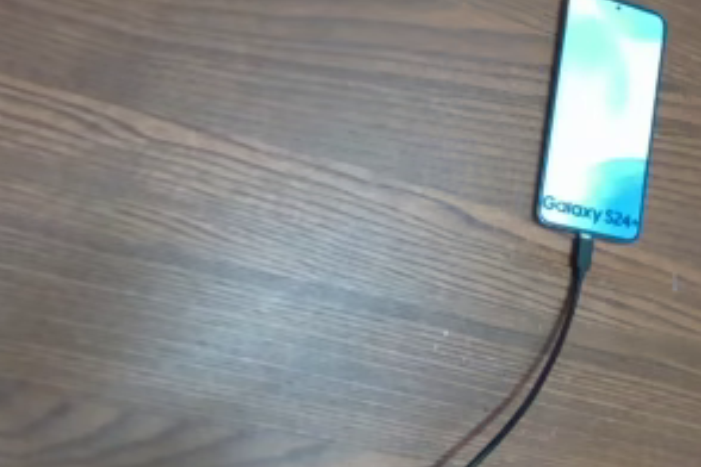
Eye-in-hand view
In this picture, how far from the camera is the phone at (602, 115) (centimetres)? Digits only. 50.1
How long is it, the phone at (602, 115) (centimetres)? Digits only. 15.4
